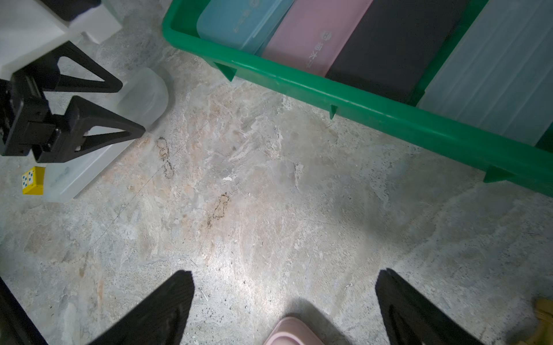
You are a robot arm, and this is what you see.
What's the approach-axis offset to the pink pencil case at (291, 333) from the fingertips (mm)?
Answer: 20 mm.
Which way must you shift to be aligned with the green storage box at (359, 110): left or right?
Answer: Right.
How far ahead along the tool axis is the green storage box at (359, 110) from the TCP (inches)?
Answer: 3.0 in.
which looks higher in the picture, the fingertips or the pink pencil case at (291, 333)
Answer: The fingertips.
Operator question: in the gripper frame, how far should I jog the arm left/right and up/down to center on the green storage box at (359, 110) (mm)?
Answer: 53 mm right and 63 mm up.
